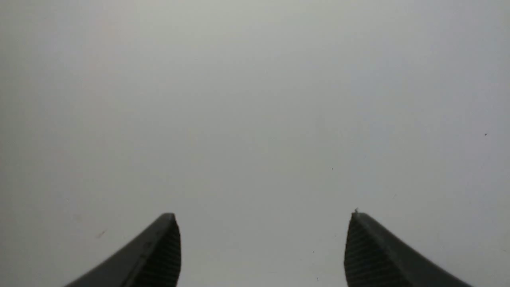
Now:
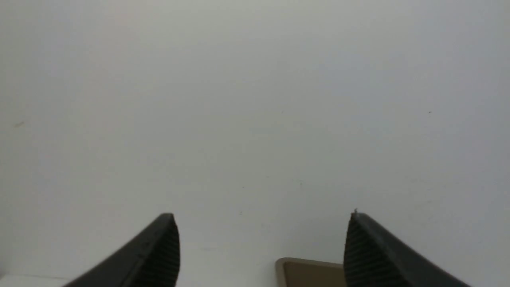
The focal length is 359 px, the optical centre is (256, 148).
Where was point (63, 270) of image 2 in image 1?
out of view
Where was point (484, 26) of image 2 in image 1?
out of view
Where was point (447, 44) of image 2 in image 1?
[478, 64]
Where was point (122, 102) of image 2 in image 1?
[181, 194]
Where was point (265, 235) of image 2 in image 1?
out of view
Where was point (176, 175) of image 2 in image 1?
[242, 251]
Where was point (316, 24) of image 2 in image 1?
[341, 80]
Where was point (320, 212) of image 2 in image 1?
hidden
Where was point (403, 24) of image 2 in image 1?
[426, 58]
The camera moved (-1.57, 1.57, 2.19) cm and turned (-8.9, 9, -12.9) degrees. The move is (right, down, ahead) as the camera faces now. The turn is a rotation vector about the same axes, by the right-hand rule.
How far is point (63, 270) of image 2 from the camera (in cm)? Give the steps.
Same point in image 1: out of view, so can't triangulate
Estimated depth ≈ 62.9 cm
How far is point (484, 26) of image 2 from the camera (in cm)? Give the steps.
Same point in image 1: out of view, so can't triangulate
Estimated depth ≈ 60.3 cm
